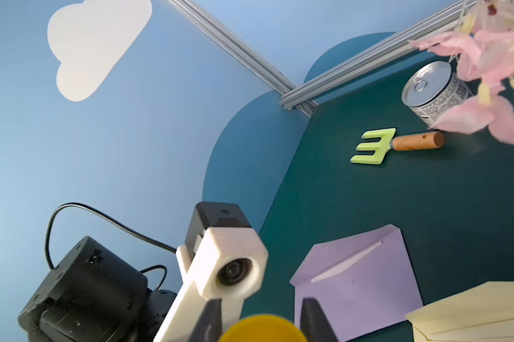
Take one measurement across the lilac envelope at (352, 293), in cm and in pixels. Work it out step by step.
True span ≈ 14.1 cm
Edges: (336, 240), (365, 334)
Span in pixels = √((365 − 336)² + (334 − 240)²) = 98 px
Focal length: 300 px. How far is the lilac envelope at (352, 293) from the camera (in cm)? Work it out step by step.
Depth = focal length × true span / span in pixels = 300 × 14.1 / 98 = 43.2 cm
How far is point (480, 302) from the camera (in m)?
0.267
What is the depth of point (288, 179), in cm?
78.9
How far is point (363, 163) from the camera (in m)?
0.562
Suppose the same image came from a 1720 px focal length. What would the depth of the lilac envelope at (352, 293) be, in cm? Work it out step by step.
Depth = focal length × true span / span in pixels = 1720 × 14.1 / 98 = 247.5 cm
